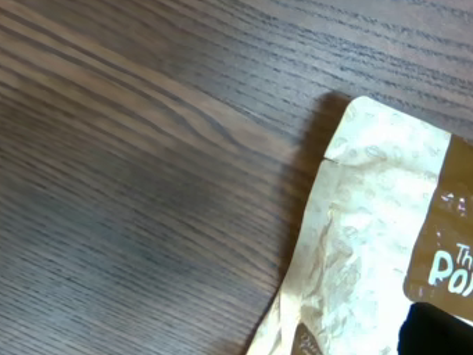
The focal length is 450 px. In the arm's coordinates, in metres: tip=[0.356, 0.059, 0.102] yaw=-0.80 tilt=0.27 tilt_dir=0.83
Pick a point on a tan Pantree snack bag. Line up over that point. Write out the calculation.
Tan Pantree snack bag: at (443, 229)
Going straight down, the gripper lands at: (183, 192)
Gap right in the picture: about 0.100 m
Gap up in the picture: about -0.004 m
Picture right, in the arm's axes = (cos(yaw), sin(yaw)) = (cos(-0.80), sin(-0.80)) = (0.697, -0.717)
Picture up, in the arm's axes = (-sin(yaw), cos(yaw)) = (0.717, 0.697)
Move = gap right * picture right + gap up * picture up = 0.100 * (0.697, -0.717) + (-0.004) * (0.717, 0.697) = (0.067, -0.074) m
Target = tip + move = (0.356, 0.059) + (0.067, -0.074) = (0.423, -0.015) m
Distance to move = sqrt(0.067^2 + (-0.074)^2) = 0.100 m
Lined up before moving (within 0.02 m)? 0.100 >= 0.02, so no
